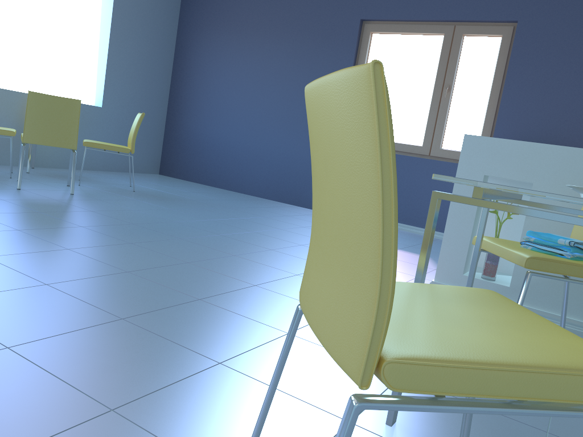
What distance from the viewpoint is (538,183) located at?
228cm

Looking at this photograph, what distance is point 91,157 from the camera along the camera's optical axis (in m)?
5.63

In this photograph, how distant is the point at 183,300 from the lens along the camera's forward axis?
5.93 ft

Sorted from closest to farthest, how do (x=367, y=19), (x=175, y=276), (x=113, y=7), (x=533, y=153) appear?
(x=175, y=276) → (x=533, y=153) → (x=367, y=19) → (x=113, y=7)

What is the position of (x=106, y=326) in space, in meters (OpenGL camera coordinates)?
(-0.54, -0.31, -1.47)

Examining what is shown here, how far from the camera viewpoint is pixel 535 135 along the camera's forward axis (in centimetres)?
426

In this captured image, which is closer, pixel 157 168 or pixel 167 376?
pixel 167 376

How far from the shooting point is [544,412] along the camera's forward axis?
632 mm

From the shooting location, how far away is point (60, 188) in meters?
3.96

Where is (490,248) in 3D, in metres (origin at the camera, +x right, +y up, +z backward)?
(0.73, -0.11, -1.85)

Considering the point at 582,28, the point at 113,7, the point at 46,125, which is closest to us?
the point at 46,125

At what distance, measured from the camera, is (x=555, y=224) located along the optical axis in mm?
2247

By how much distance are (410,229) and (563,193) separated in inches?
103

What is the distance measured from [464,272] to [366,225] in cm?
207

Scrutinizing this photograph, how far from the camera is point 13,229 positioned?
2440mm

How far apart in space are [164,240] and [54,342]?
56.4 inches

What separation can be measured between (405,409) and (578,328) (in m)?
1.97

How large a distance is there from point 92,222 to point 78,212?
0.28m

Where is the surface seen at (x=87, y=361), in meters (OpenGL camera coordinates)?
(-0.50, -0.35, -1.24)

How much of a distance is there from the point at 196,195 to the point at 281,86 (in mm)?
1581

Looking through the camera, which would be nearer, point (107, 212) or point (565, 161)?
point (565, 161)

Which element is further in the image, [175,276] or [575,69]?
[575,69]

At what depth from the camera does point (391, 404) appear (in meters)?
0.60
